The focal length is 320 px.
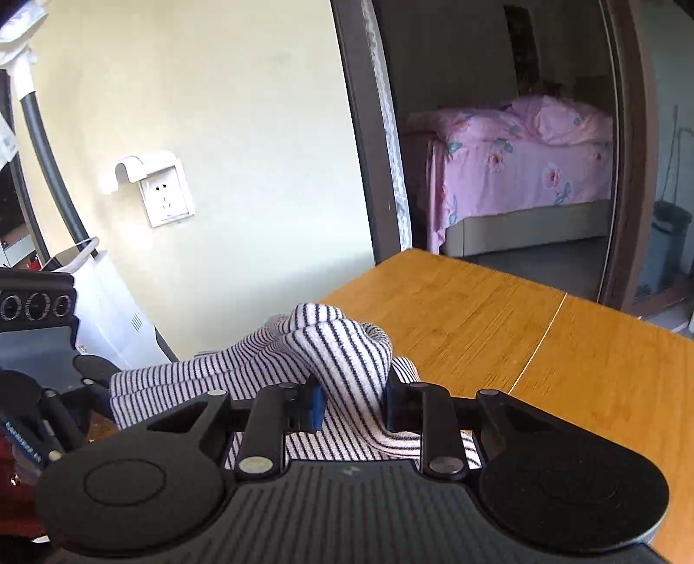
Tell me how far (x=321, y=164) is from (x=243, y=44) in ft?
0.853

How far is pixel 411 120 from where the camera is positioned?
137.8 centimetres

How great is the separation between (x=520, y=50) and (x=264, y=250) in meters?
3.563

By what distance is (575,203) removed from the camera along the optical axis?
1217 millimetres

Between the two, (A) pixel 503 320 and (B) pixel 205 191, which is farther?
(B) pixel 205 191

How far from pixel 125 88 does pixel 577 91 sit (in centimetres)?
344.4

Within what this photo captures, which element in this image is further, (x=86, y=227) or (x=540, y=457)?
(x=86, y=227)

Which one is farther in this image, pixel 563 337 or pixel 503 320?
pixel 503 320

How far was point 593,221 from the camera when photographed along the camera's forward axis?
50.25 inches

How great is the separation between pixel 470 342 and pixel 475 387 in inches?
2.46

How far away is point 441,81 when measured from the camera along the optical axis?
8.049ft

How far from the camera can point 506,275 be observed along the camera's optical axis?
39.8 cm

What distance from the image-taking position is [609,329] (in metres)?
0.268

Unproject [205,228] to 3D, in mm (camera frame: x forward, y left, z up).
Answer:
(541, 271, 122)

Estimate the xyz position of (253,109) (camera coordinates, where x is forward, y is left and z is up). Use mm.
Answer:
(449, 162, 305)

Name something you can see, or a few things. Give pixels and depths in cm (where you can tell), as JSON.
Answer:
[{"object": "striped garment", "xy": [329, 352]}, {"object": "table", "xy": [541, 347], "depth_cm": 27.7}, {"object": "pink bed", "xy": [520, 160], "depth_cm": 110.7}, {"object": "white appliance", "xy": [108, 313]}]

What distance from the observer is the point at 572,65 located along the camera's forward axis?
1.970m

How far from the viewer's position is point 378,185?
0.584 meters
